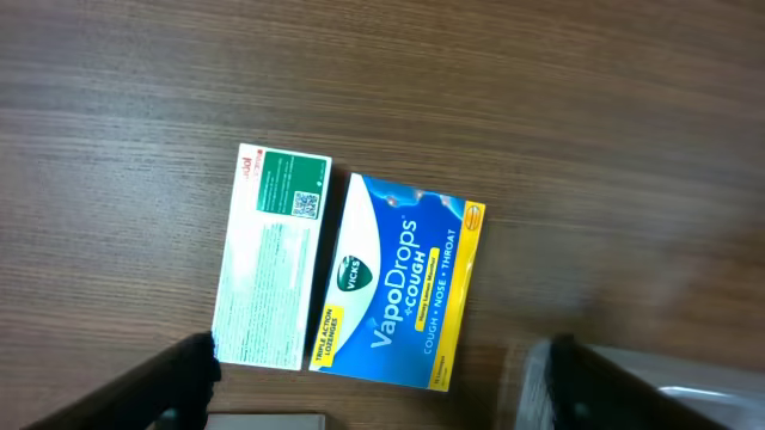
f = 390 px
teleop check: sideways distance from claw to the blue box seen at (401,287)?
right: 1.1 cm

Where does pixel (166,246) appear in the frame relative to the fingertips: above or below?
above

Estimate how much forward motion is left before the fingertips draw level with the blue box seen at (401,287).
10.7 cm

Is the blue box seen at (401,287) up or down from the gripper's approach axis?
down

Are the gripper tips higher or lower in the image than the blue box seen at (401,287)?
lower

